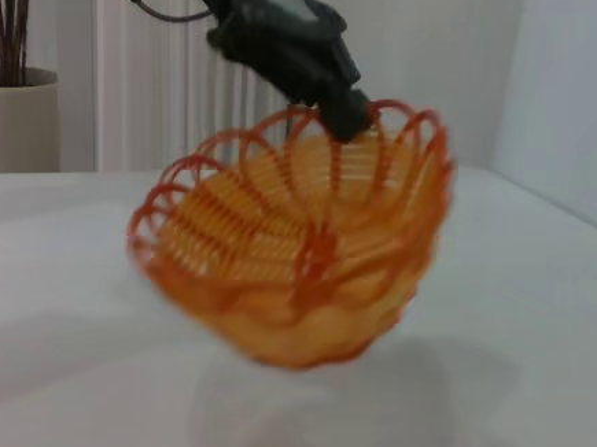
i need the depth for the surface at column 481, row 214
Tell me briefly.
The z-distance from the camera to the surface at column 481, row 214 is 724 millimetres.
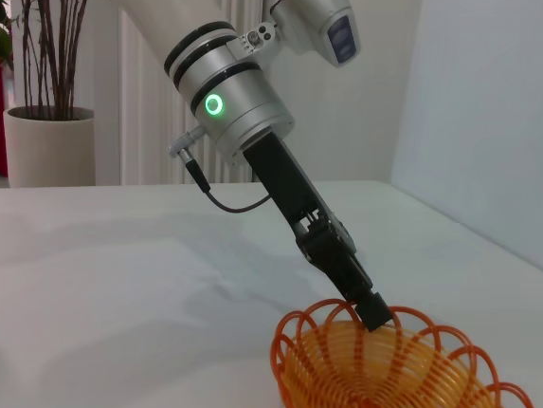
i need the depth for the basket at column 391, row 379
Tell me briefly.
The z-distance from the camera to the basket at column 391, row 379 is 349 millimetres.
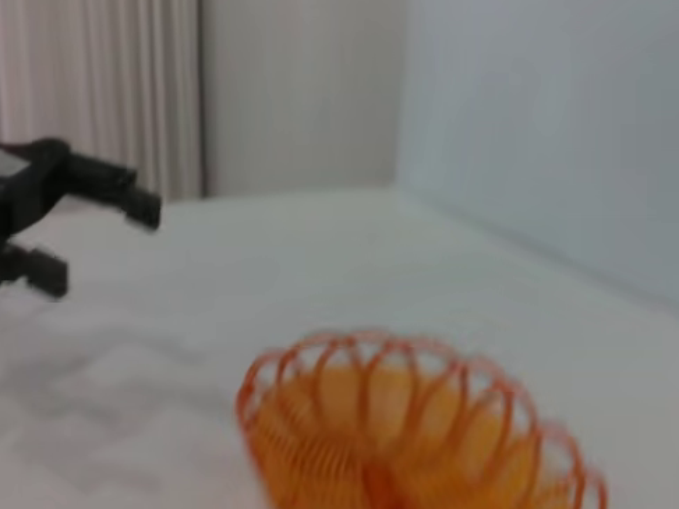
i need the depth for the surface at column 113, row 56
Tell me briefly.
The z-distance from the camera to the surface at column 113, row 56 is 1463 millimetres.
